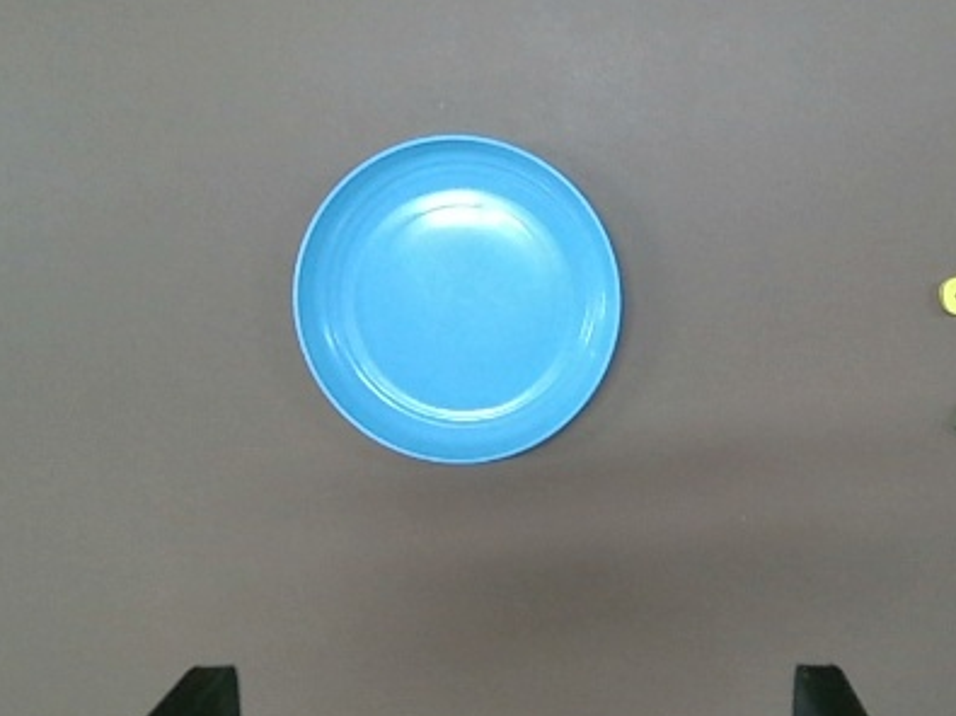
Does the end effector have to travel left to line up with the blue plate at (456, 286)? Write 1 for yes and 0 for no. 1
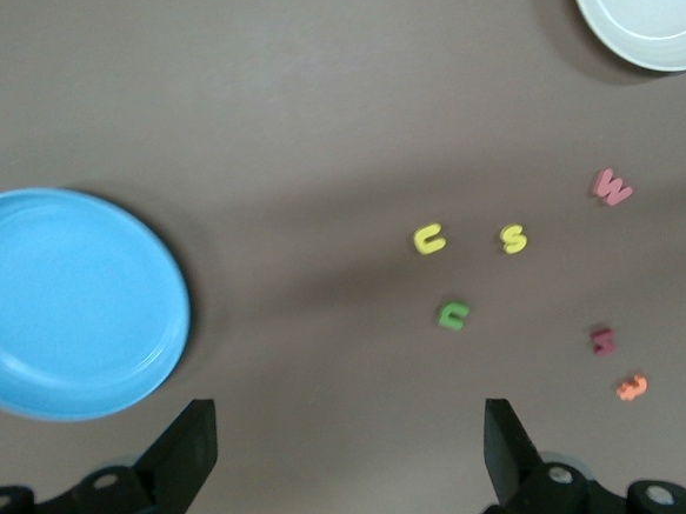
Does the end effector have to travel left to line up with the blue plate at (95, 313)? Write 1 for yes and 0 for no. 1
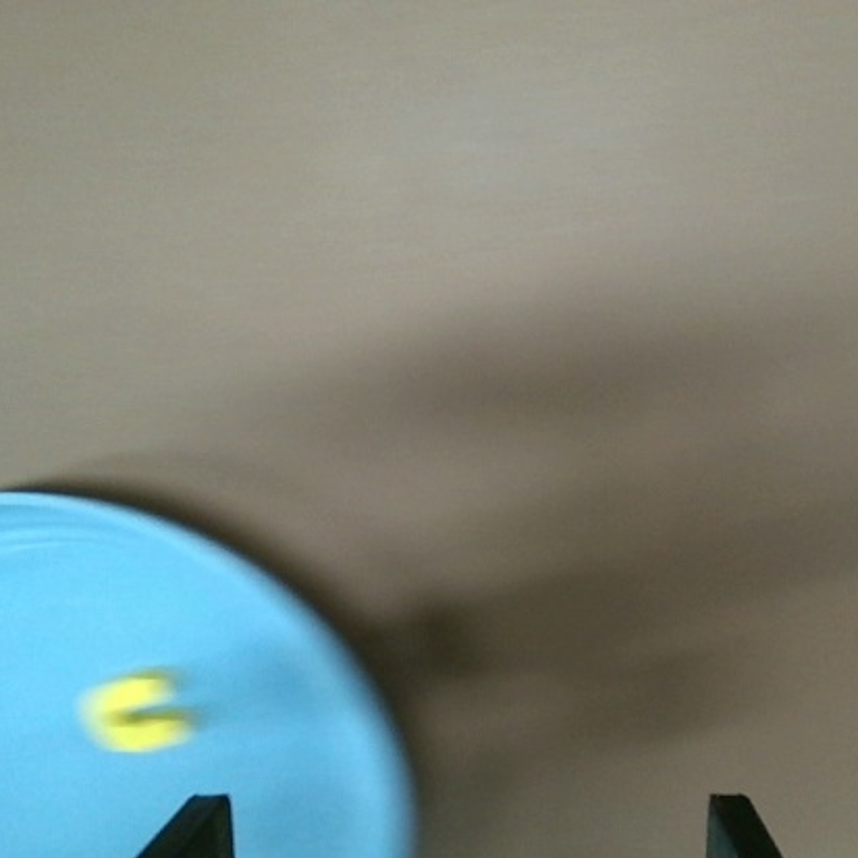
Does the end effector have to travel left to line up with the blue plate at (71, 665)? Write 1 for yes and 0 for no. 1
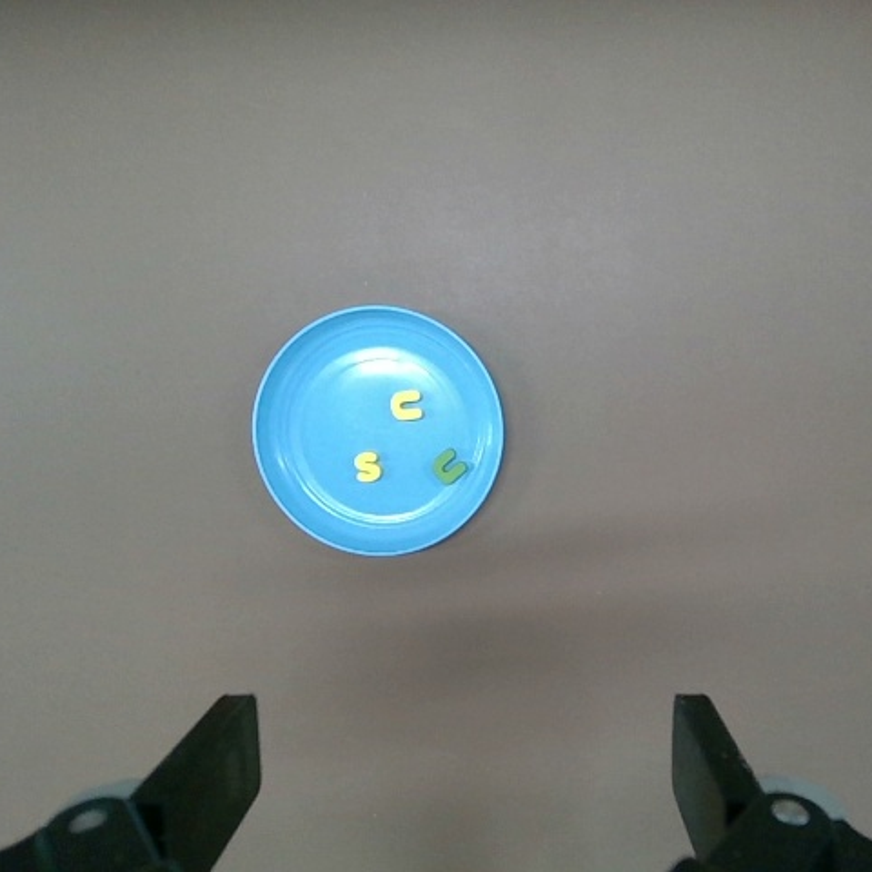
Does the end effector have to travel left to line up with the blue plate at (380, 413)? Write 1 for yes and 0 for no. 1
